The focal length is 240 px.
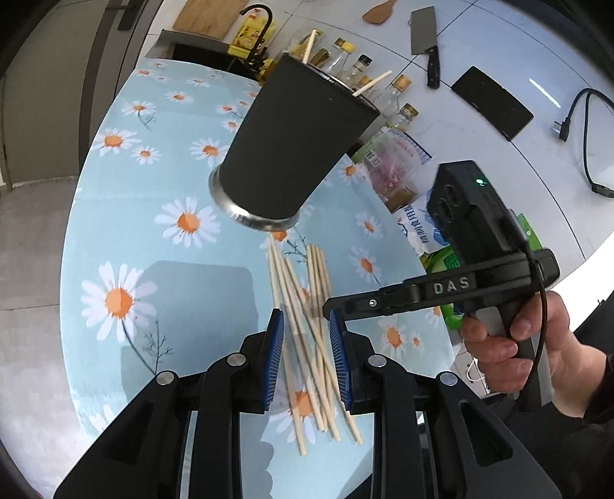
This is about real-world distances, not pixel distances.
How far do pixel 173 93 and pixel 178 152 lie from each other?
20.6 cm

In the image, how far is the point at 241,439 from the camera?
12.2 cm

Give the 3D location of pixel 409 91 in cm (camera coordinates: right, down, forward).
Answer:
(23.5, -38.4, 41.4)

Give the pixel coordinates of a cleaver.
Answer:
(426, 42)

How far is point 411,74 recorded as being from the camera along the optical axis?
398 millimetres

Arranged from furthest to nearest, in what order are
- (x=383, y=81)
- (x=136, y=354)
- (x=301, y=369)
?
(x=383, y=81)
(x=301, y=369)
(x=136, y=354)

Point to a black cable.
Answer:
(585, 141)

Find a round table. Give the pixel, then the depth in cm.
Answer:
(127, 214), 16.1 cm

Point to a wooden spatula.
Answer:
[379, 12]

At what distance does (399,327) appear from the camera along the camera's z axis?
0.287m

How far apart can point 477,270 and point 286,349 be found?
0.152 m

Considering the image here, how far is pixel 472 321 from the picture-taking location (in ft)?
0.444

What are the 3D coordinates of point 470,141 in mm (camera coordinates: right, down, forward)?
(317, -227, 344)

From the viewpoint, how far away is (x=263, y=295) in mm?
203

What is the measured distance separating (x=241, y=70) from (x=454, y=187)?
958 millimetres

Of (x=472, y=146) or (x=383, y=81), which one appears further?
(x=383, y=81)

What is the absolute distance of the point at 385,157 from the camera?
40.0 cm

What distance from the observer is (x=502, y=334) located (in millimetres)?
121

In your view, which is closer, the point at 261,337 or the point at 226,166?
the point at 261,337

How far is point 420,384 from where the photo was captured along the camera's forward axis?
6.9 cm

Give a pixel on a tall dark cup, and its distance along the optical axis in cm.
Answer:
[291,141], 17.7 cm

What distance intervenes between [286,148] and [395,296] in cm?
14.2

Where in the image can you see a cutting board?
[211, 15]
